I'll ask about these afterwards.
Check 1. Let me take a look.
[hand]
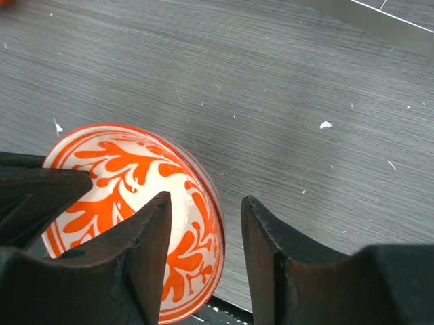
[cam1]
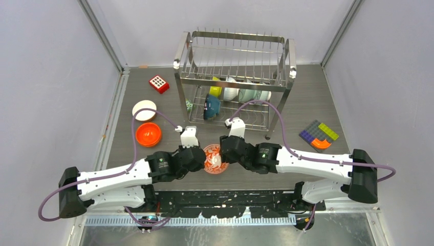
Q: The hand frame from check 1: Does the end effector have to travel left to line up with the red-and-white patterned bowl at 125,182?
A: yes
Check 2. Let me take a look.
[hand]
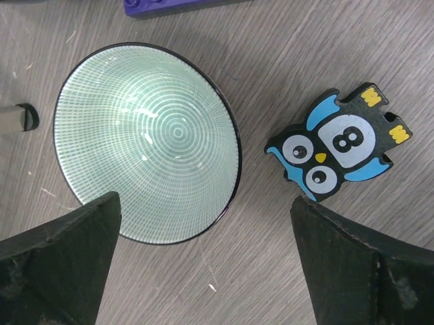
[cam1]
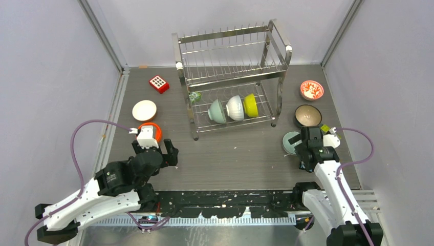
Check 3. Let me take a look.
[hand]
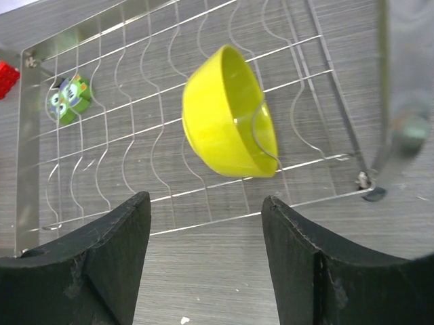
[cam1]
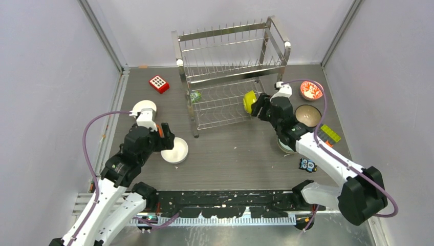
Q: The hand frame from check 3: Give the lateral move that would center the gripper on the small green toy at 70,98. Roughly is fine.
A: Close to 20 centimetres to the left.
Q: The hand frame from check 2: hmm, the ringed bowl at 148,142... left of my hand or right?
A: Hmm, left.
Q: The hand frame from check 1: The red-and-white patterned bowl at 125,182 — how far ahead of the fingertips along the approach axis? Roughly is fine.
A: 3 centimetres ahead.
